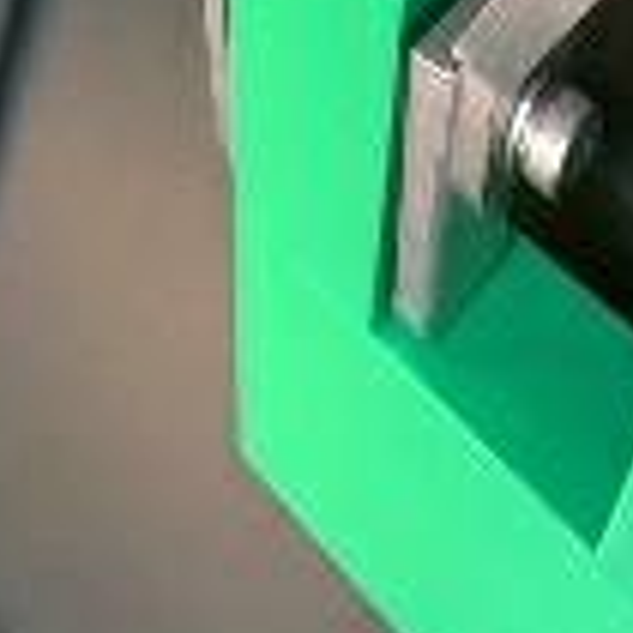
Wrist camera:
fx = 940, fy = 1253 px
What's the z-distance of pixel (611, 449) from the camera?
The distance between the lens and pixel (611, 449) is 5.2 inches.
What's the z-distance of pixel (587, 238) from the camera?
The distance between the lens and pixel (587, 238) is 6.6 inches.
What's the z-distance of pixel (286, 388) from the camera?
The distance between the lens and pixel (286, 388) is 6.5 inches.
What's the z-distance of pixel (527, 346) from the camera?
The distance between the lens and pixel (527, 346) is 5.6 inches.
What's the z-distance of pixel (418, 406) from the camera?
The distance between the lens and pixel (418, 406) is 5.5 inches.
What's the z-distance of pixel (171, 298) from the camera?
The distance between the lens and pixel (171, 298) is 10.8 inches.
